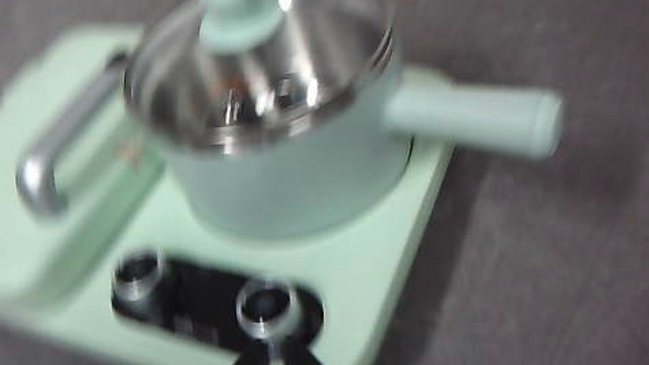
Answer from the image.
**How far forward must the end effector still travel before its fingertips come level with the lid at pixel (269, 52)?
(A) 3.9in
(B) 2.6in
(C) 8.8in
(D) 5.9in**
C

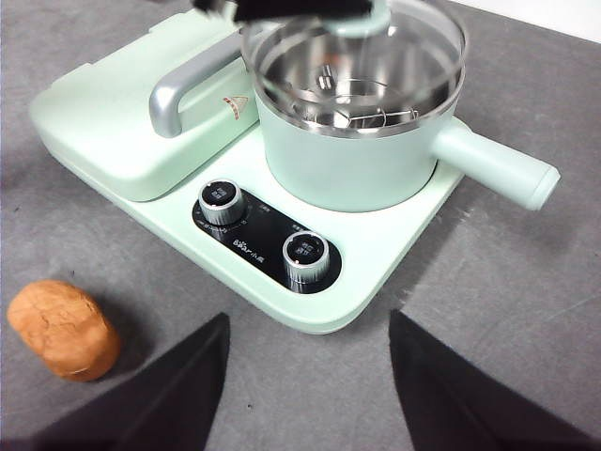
**How far forward must the end effector still travel before its fingertips come level with the potato at pixel (54, 317)?
(A) 9.8in
(B) 15.6in
(C) 3.8in
(D) 6.1in**
D

